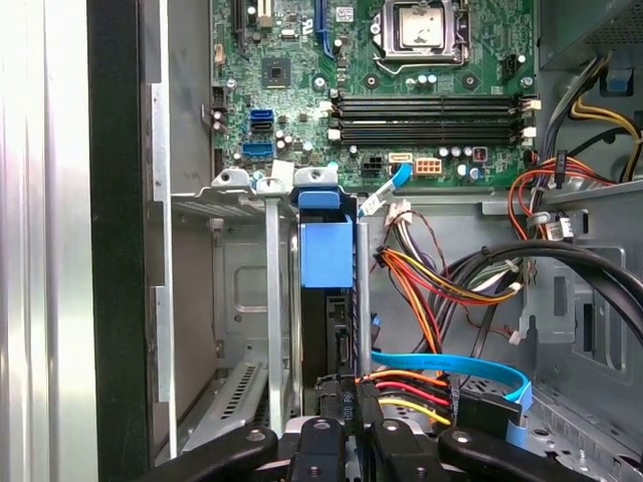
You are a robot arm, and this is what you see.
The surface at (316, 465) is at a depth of 3.6 in.
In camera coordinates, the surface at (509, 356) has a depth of 12.6 in.
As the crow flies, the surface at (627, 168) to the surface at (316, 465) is 12.0 in.
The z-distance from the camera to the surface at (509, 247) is 10.0 in.
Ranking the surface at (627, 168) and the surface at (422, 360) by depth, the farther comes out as the surface at (627, 168).
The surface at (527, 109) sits 11.4 in from the camera.
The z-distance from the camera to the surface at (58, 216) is 12.6 in.
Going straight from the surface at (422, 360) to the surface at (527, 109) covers 8.1 in.
